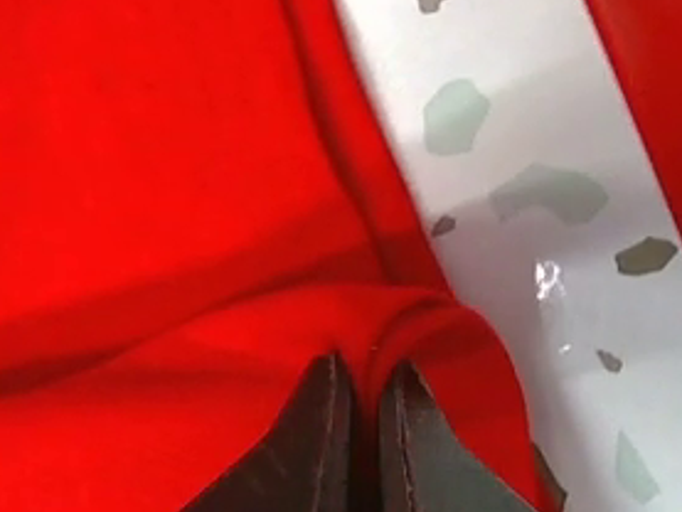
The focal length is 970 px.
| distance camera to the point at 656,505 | 17.9 centimeters |
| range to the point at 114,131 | 18.9 centimeters |
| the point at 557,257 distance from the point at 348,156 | 4.1 centimeters |
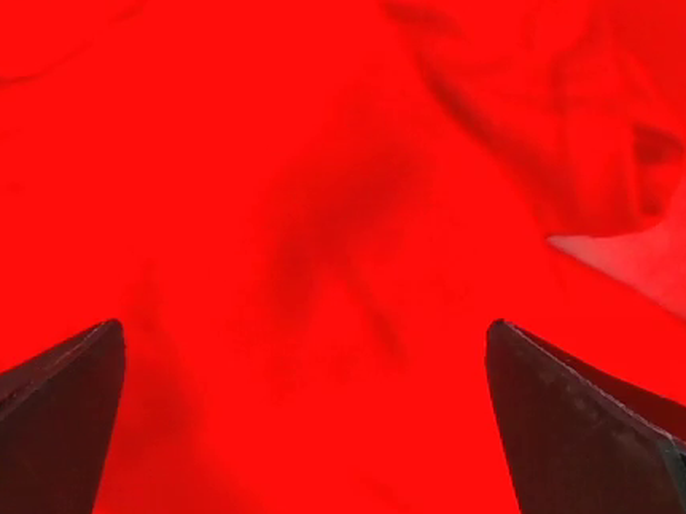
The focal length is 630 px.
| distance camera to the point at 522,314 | 21.6 centimeters |
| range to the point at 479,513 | 22.3 centimeters |
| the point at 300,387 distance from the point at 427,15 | 13.0 centimeters |
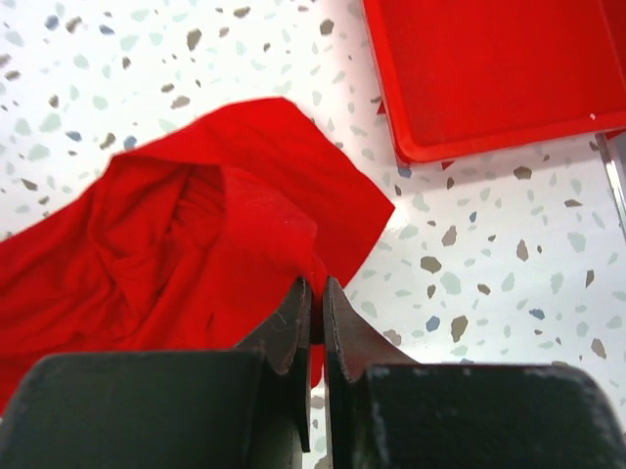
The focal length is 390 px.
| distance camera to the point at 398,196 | 38.6 centimeters |
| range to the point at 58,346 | 33.5 centimeters |
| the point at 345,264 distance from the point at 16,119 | 36.3 centimeters |
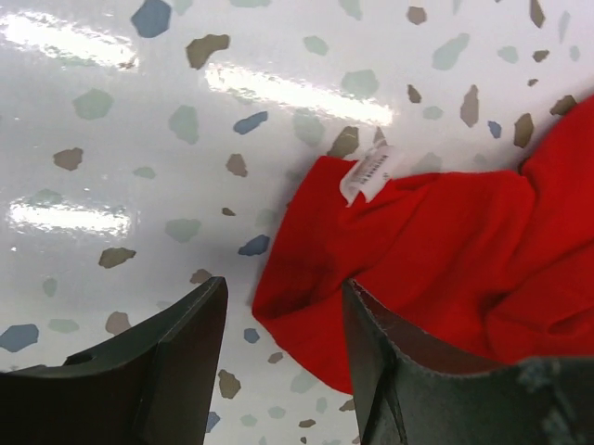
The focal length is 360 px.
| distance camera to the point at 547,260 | 15.7 centimeters |
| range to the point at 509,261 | 15.5 centimeters |
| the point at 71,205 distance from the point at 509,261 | 18.6 centimeters |
